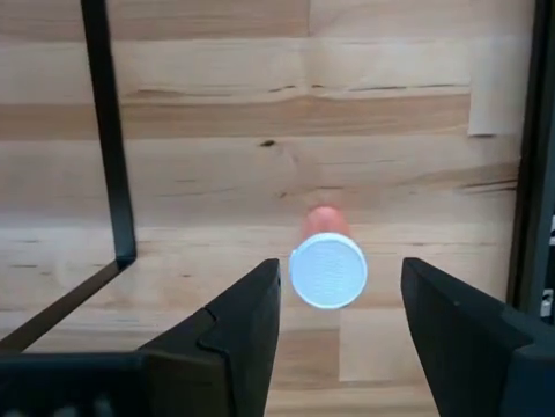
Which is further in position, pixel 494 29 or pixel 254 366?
pixel 494 29

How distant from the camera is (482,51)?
0.540ft

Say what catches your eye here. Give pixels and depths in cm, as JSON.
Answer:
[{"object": "white cap", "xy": [327, 269], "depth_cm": 12.3}]

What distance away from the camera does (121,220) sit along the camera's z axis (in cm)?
19.8

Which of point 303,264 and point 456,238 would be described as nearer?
point 303,264

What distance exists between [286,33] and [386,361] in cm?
17.7

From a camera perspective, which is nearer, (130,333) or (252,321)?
(252,321)

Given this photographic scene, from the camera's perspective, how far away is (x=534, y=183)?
0.162 metres

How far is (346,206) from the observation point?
18.6cm

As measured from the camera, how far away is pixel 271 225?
0.192 metres

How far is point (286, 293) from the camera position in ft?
0.652

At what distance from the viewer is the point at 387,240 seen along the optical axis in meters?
0.188

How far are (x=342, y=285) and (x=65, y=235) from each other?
0.154 m

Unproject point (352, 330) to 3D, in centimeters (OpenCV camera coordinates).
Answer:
(4.1, 6.6, 20.0)

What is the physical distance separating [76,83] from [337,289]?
15.6cm

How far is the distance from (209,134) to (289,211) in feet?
0.176

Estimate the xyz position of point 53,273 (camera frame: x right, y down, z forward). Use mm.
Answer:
(-118, 35, 209)

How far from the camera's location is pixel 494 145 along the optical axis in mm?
173
